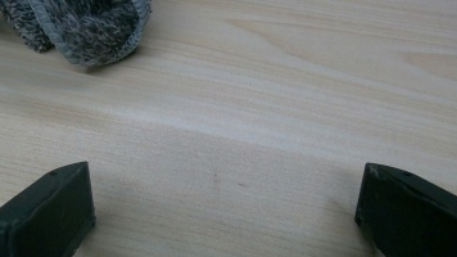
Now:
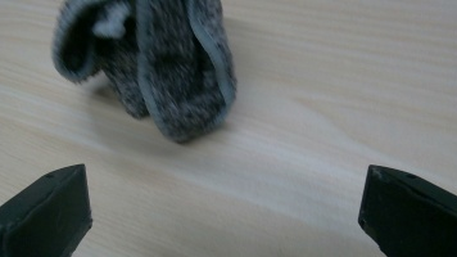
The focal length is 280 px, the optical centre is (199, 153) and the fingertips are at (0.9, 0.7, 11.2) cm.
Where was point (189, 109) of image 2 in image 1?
[93, 21]
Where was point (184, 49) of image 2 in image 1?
out of view
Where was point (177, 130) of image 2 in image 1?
[82, 50]
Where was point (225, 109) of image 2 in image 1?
[140, 26]
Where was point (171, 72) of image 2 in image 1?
out of view
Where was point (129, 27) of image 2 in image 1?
out of view
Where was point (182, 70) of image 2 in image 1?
out of view
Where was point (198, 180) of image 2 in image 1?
[117, 111]
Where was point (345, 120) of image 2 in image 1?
[281, 36]
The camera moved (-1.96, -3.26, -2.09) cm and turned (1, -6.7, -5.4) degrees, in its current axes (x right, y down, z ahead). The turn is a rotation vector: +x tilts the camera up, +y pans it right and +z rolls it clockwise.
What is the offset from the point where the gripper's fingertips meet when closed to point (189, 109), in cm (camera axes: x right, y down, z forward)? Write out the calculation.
In image 1: (93, 21)
Lens distortion: small
Without the rotation = (93, 21) rotated by (-1, 6.7, 5.4) degrees = (142, 24)
Parallax in y = 24 - 109 = -85 px
Pixels from centre = 24 - 153 = -129 px
Depth = (focal length * move down - pixels from centre * move ahead) / parallax = (280 * (-3.26) - (-129) * (-2.09)) / (-85) = (-912.8 - 269.61) / (-85) = -1182.41 / (-85) = 13.9 cm
Right of the camera = (x - centre x) * depth / focal length = (189 - 199) * 13.9 / 280 = -0.5 cm
Down from the camera = (y - centre y) * depth / focal length = (109 - 153) * 13.9 / 280 = -2.2 cm
From the fingertips = (right, down, depth) - fingertips = (-0.5, -2.2, 13.9) - (0.9, 0.7, 11.2) = (-1.4, -2.9, 2.7) cm
Between the fingers? no
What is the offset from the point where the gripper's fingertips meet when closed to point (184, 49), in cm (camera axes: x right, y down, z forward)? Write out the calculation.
In image 1: out of view, so can't triangulate
Estimated depth ≈ 12.6 cm
Right of the camera = (x - centre x) * depth / focal length = (184 - 199) * 12.6 / 280 = -0.7 cm
Down from the camera = (y - centre y) * depth / focal length = (49 - 153) * 12.6 / 280 = -4.7 cm
From the fingertips = (right, down, depth) - fingertips = (-0.7, -4.7, 12.6) - (0.9, 0.7, 11.2) = (-1.6, -5.4, 1.4) cm
Between the fingers? no
